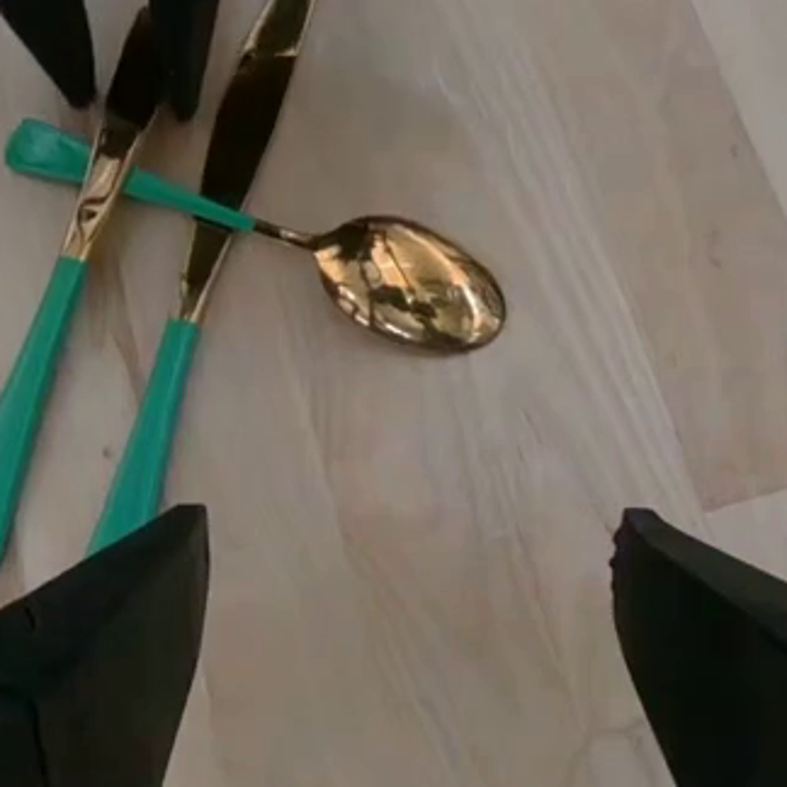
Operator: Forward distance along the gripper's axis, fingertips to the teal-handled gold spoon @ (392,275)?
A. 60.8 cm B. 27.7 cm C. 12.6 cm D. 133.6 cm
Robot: C.
